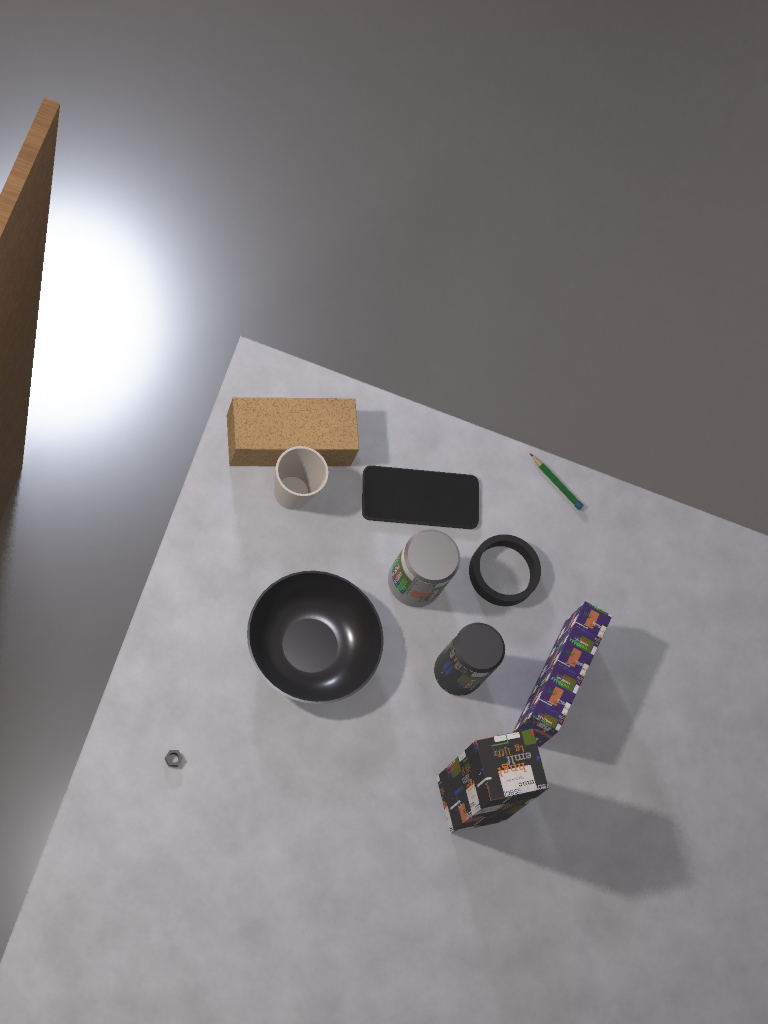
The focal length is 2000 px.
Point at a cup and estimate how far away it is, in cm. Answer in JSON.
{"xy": [299, 476], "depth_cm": 266.9}
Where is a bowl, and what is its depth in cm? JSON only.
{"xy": [315, 637], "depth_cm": 260.4}
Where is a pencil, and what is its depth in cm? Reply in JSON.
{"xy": [558, 483], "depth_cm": 274.4}
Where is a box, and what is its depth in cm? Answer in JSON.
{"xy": [492, 780], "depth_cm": 237.4}
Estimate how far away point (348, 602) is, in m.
2.609
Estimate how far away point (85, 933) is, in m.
2.422
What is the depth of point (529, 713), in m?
2.560
